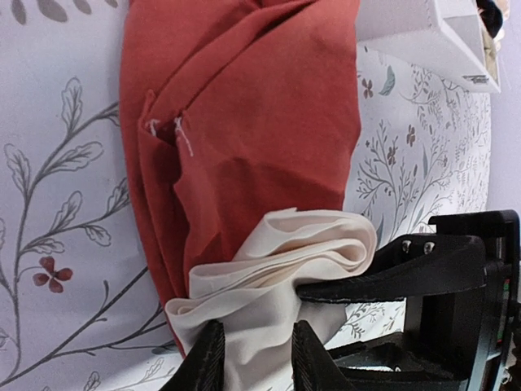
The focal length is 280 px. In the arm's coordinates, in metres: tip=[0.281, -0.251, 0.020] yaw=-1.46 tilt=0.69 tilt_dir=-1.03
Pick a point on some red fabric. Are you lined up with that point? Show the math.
Red fabric: at (256, 75)
Where the gripper would land if lowered vertically: (258, 332)
Error right in the picture ≈ 0.008 m
Error up in the picture ≈ 0.092 m
Picture right, in the arm's axes = (cos(yaw), sin(yaw)) = (cos(-1.46), sin(-1.46)) = (0.111, -0.994)
Picture up, in the arm's axes = (-sin(yaw), cos(yaw)) = (0.994, 0.111)
Move = error right · picture right + error up · picture up = 0.008 · (0.111, -0.994) + 0.092 · (0.994, 0.111) = (0.092, 0.002) m
New position = tip + move = (0.281, -0.251) + (0.092, 0.002) = (0.373, -0.249) m
Length of the move = √(0.092² + 0.002²) = 0.092 m
Lined up (within 0.02 m)? 0.092 ≥ 0.02, so no
